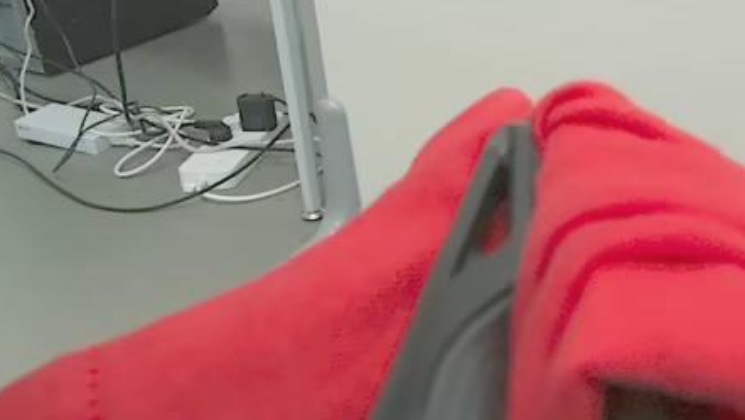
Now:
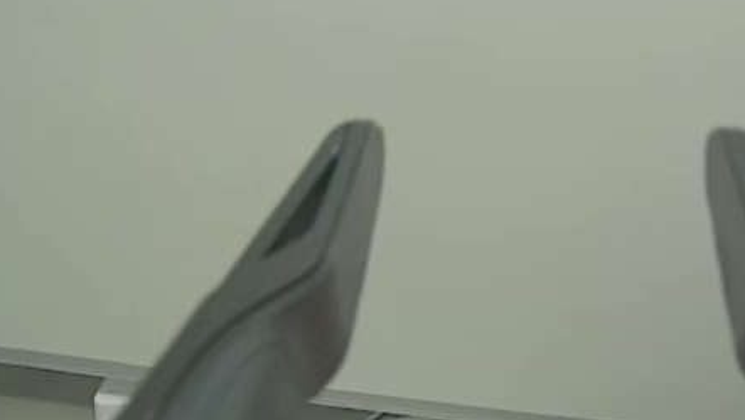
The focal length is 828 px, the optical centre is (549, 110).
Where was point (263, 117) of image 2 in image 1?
[666, 36]
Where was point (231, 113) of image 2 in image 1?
[633, 32]
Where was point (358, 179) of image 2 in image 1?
on the gripper
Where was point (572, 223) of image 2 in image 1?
out of view
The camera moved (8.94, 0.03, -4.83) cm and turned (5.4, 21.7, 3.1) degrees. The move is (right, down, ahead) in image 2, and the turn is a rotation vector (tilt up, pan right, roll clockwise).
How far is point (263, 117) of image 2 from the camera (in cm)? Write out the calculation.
In image 1: (666, 36)
Lens distortion: small
With the camera's turn undone = (666, 36) rotated by (-5.4, -21.7, -3.1) degrees = (346, 117)
Parallax in x = 346 − 263 = 83 px
Pixels from centre = 346 − 549 = -203 px
Depth = (focal length × move right − pixels from centre × move ahead) / parallax = (828 × 8.94 − (-203) × (-4.83)) / 83 = (7402.32 − 980.49) / 83 = 6421.83 / 83 = 77.4 cm
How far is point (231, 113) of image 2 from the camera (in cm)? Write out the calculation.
In image 1: (633, 32)
Lens distortion: small
With the camera's turn undone = (633, 32) rotated by (-5.4, -21.7, -3.1) degrees = (311, 114)
Parallax in x = 311 − 231 = 80 px
Pixels from centre = 311 − 549 = -238 px
Depth = (focal length × move right − pixels from centre × move ahead) / parallax = (828 × 8.94 − (-238) × (-4.83)) / 80 = (7402.32 − 1149.54) / 80 = 6252.78 / 80 = 78.2 cm
